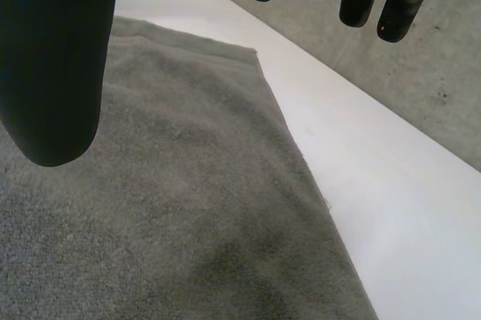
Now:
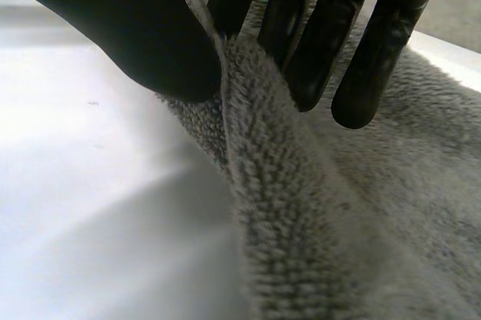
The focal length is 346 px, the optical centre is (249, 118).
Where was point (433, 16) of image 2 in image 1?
[302, 31]
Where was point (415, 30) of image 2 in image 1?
[290, 40]
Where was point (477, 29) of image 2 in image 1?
[328, 47]
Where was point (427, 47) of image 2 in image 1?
[284, 57]
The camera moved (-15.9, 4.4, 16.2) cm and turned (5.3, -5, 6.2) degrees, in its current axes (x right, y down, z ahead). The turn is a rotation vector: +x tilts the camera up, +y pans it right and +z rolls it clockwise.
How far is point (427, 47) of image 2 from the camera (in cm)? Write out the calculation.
In image 1: (284, 57)
Lens distortion: small
With the camera's turn undone = (284, 57) rotated by (-5.3, 5, -6.2) degrees = (309, 84)
Parallax in x = 309 - 427 = -118 px
Pixels from centre = 309 - 249 = 60 px
Depth = (focal length * move right - pixels from centre * move ahead) / parallax = (346 * (-15.9) - 60 * 16.2) / (-118) = (-5501.4 - 972) / (-118) = -6473.4 / (-118) = 54.9 cm
